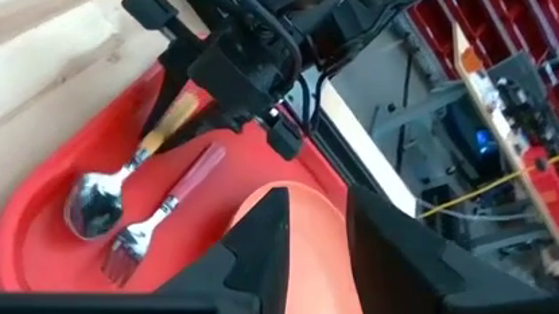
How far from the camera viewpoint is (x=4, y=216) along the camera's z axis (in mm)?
251

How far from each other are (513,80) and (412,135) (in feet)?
3.903

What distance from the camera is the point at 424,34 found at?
4.040 m

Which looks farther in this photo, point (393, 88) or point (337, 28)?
point (393, 88)

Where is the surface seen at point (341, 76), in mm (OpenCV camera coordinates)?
(425, -558, 2967)

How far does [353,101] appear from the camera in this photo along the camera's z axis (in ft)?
9.710

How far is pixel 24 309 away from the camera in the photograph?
3.5 centimetres

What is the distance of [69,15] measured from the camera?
35.9 centimetres

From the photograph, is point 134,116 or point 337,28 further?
point 337,28

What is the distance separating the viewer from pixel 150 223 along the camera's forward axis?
33.3 centimetres

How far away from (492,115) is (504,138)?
0.142 meters

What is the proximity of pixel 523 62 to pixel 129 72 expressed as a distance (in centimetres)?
279.2

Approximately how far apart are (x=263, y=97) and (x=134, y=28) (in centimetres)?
19.7

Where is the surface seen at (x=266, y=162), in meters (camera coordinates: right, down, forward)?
(-0.015, 0.005, 0.491)

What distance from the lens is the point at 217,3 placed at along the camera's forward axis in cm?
28.8

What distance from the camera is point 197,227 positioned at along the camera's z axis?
1.252ft

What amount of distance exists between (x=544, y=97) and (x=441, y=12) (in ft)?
5.592

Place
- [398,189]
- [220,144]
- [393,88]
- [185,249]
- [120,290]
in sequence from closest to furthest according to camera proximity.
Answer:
1. [120,290]
2. [185,249]
3. [220,144]
4. [398,189]
5. [393,88]

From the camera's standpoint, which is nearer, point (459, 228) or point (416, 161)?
point (459, 228)

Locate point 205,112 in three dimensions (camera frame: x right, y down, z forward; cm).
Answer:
(-5.9, -3.6, 34.4)

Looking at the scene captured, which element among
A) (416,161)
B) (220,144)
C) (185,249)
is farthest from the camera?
(416,161)

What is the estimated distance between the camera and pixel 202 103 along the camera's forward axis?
0.375 metres

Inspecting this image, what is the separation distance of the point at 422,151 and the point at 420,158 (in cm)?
8.7
